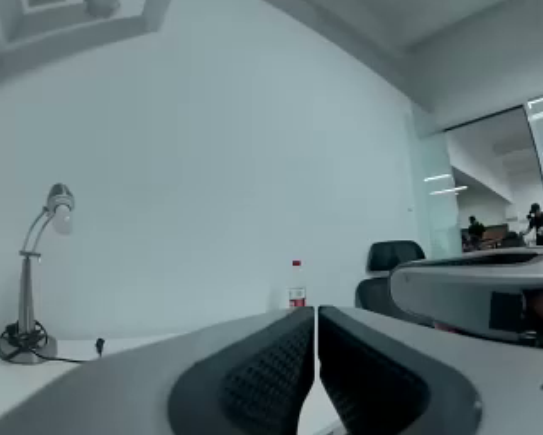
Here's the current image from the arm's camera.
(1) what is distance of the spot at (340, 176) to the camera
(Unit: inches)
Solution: About 51.8 in.
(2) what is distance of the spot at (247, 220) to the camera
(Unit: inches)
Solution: About 39.6 in.
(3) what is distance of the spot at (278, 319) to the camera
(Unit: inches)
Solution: About 4.0 in.
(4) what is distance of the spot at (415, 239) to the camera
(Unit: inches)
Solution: About 66.4 in.
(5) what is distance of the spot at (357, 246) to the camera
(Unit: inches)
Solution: About 52.4 in.
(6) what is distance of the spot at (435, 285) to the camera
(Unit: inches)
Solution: About 4.1 in.
